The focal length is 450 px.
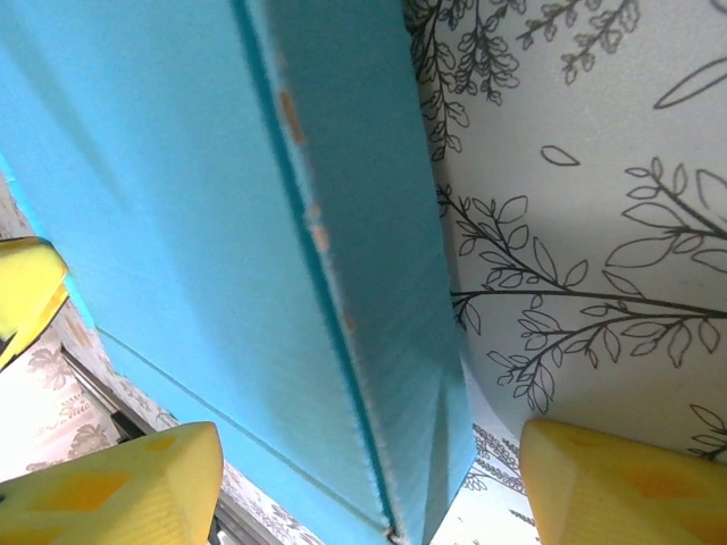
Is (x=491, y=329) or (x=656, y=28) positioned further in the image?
(x=491, y=329)

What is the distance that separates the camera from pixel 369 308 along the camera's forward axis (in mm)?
71

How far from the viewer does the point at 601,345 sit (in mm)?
73

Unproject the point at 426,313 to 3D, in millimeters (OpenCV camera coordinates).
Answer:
(11, 8, 81)

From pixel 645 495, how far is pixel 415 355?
0.130 feet

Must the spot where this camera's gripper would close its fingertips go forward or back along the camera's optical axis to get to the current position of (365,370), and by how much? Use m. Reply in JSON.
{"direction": "back", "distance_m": 0.021}

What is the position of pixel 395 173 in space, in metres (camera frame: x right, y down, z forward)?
(0.005, -0.016, 0.070)

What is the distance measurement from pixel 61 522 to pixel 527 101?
88 mm

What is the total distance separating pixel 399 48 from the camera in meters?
0.066

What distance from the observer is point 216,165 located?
69 mm

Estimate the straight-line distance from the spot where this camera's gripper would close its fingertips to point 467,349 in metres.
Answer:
0.028

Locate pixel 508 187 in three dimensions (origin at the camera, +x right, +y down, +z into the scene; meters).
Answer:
(0.023, -0.014, 0.072)

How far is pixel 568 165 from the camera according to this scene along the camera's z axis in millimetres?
64

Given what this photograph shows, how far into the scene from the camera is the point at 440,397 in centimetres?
8.9

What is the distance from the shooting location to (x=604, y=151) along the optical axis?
0.060 metres

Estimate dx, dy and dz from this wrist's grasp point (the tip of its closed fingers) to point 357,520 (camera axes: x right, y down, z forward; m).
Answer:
(-0.003, 0.020, 0.006)

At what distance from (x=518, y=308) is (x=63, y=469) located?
0.268ft

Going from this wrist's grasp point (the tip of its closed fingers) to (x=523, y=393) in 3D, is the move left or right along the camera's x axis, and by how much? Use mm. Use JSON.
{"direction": "right", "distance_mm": 30}

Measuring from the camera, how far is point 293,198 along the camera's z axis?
60 mm

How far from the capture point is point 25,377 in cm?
61.5

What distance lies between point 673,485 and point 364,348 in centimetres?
5.0

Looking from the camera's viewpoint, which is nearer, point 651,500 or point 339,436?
point 651,500

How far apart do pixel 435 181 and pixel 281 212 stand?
3.2 cm
